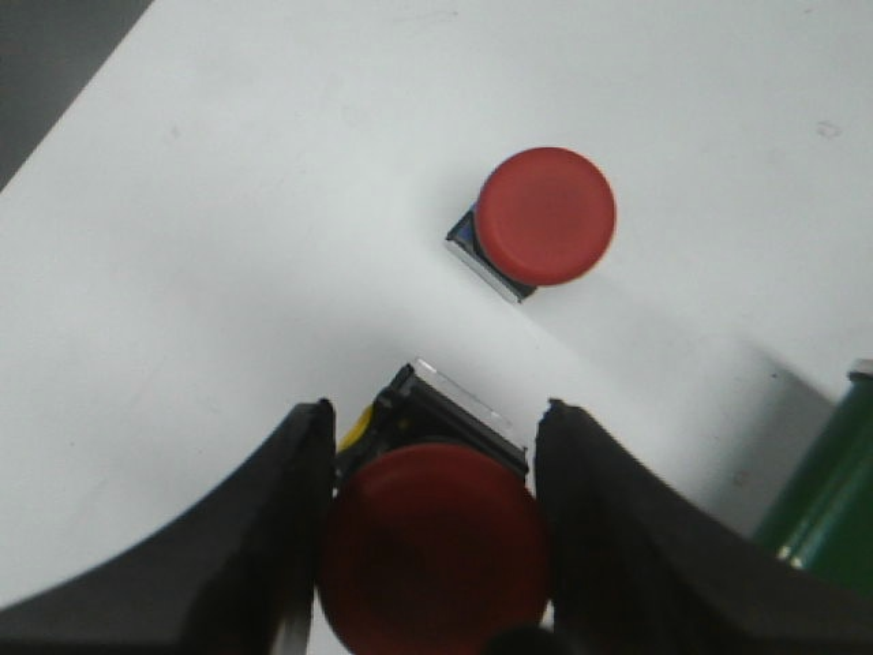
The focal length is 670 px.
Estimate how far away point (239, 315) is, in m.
0.248
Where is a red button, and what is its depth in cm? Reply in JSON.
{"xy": [547, 204], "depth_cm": 18.0}
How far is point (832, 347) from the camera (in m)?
0.260
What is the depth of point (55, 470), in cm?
24.2
